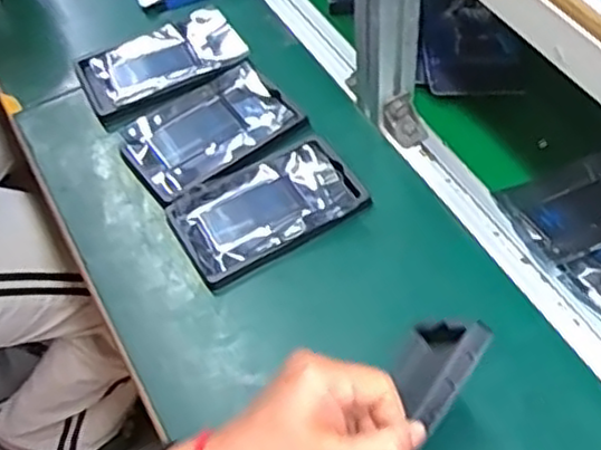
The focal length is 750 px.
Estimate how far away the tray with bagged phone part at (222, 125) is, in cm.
71.5
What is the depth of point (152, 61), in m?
0.763
